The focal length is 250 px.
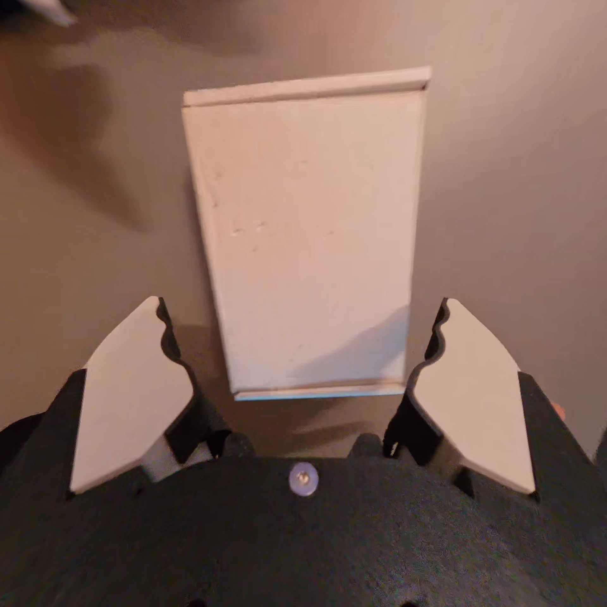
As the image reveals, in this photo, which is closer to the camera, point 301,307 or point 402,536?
point 402,536

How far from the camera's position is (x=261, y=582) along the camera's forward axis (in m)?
0.038

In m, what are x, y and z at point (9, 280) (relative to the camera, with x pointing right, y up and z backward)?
(-0.218, 0.017, -0.189)

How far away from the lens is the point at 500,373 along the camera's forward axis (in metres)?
0.078

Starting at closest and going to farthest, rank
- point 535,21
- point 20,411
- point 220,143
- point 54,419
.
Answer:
point 54,419 → point 220,143 → point 535,21 → point 20,411

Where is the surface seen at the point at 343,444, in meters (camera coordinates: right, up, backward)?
(0.037, -0.132, -0.239)

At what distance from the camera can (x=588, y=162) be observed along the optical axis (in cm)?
16.1

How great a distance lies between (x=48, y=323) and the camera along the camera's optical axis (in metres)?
0.200

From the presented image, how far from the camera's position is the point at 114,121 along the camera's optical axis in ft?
0.513

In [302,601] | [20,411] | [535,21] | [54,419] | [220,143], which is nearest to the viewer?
[302,601]

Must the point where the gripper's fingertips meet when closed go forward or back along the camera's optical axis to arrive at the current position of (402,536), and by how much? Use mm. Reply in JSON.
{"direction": "back", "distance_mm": 102}

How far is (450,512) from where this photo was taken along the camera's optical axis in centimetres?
4.6

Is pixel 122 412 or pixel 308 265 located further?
pixel 308 265

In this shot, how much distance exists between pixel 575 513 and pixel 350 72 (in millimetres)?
202

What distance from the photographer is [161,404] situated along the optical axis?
0.068 metres

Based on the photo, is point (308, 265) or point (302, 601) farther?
point (308, 265)

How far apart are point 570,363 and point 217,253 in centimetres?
28.3

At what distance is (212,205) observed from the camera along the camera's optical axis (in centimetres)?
12.2

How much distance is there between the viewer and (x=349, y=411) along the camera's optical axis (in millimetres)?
227

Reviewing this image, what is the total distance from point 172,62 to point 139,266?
0.127 meters

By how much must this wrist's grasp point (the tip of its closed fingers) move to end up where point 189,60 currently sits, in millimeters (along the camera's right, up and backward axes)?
(-65, 131, -2)

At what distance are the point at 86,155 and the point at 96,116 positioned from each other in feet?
0.079

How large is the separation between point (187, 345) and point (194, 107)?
16.0 centimetres

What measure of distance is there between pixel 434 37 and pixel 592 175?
132mm

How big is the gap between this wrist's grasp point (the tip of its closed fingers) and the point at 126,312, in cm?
14.7

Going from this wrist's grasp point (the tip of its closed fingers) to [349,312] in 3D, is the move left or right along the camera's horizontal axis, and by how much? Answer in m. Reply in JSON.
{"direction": "right", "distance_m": 0.025}

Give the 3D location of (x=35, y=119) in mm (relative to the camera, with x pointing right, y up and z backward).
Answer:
(-164, 112, -156)
